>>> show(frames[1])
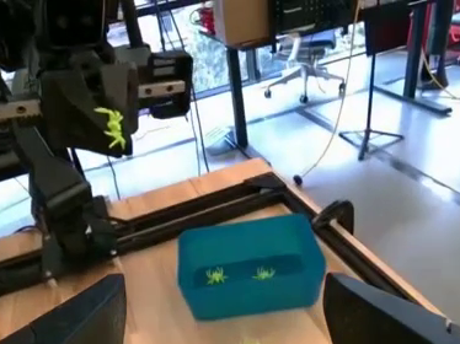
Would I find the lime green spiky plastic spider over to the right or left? left
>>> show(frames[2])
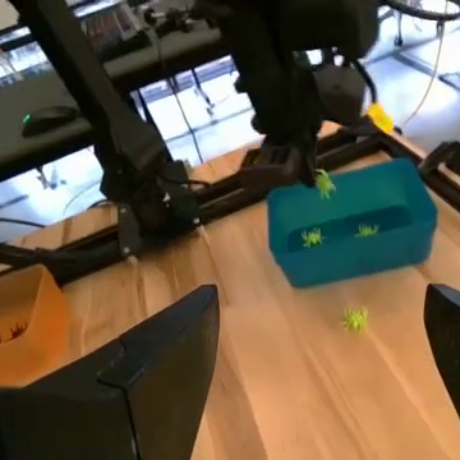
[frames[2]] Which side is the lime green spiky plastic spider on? right
